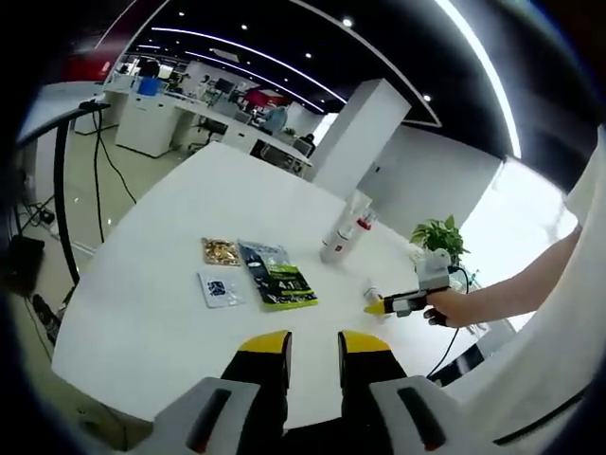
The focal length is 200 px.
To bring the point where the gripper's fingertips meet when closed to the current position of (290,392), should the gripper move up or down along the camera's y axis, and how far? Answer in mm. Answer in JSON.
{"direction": "down", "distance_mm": 127}

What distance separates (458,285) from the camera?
1.048m

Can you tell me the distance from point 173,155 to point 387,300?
295.2 centimetres

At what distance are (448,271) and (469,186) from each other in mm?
2814

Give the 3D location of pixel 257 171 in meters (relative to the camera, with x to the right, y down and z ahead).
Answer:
(-0.240, -0.301, 0.822)

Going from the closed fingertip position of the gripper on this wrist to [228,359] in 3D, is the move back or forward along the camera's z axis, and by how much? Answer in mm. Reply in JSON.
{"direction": "forward", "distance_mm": 54}

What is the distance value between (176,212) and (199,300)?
0.191 meters

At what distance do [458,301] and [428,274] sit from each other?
82 mm

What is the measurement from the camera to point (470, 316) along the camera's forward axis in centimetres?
25.0

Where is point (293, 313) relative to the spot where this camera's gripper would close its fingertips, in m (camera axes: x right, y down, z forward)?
(-0.027, 0.065, 0.174)

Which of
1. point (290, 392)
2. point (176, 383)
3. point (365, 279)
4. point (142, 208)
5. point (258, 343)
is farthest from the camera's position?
point (365, 279)

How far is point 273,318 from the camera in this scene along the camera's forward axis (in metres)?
0.268

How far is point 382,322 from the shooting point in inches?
16.00

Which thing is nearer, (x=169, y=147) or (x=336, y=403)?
(x=336, y=403)

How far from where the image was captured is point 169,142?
6.566ft

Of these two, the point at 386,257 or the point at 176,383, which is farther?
the point at 386,257

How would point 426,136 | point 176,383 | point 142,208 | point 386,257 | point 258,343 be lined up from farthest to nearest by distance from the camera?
point 426,136, point 386,257, point 142,208, point 176,383, point 258,343

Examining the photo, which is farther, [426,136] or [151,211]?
[426,136]

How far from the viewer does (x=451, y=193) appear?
7.720 ft

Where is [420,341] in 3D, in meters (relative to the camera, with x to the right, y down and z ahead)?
(0.287, 0.268, 0.419)

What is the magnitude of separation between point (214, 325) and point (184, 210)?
0.240 meters

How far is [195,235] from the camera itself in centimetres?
30.1

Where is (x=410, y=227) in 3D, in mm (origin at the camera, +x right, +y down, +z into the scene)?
(1519, -178, 2808)

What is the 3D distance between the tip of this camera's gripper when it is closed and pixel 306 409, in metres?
0.153

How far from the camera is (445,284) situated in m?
0.306

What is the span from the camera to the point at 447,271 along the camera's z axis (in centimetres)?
30.8

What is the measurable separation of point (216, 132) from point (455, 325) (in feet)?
11.006
